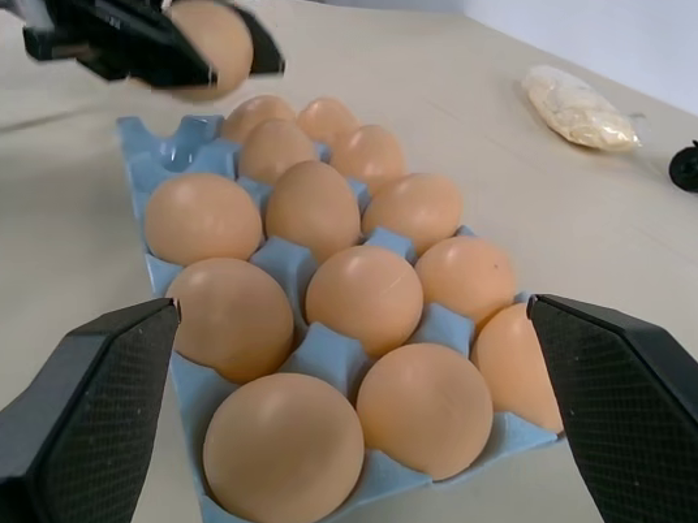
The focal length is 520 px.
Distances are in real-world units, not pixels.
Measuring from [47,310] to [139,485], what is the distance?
145mm

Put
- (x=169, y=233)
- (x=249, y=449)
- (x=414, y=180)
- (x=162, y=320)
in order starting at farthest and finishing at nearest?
(x=414, y=180)
(x=169, y=233)
(x=249, y=449)
(x=162, y=320)

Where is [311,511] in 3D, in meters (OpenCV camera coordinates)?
(-0.009, 0.064, 0.128)

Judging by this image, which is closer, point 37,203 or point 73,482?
point 73,482

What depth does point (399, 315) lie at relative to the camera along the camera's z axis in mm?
180

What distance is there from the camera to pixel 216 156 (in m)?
0.258

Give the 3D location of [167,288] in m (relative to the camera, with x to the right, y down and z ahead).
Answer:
(-0.064, 0.009, 0.178)

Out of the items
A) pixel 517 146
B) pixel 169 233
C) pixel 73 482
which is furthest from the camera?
pixel 517 146

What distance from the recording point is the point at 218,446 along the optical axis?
0.437 ft

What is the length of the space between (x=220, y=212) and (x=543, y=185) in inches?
10.96

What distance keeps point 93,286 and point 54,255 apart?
29mm

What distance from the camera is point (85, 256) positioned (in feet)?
0.739

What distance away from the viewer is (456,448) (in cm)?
14.7

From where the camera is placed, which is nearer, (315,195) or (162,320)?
(162,320)

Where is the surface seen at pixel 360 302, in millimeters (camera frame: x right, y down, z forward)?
(4, 14, 180)

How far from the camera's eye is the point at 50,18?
208mm

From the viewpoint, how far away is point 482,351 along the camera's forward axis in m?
0.182

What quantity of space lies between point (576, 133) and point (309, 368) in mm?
398

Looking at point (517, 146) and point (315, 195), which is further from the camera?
point (517, 146)

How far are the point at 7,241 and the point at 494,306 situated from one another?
212 millimetres

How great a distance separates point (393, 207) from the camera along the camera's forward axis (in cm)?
23.9

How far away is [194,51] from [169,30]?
0.011m

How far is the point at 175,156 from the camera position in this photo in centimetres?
28.4
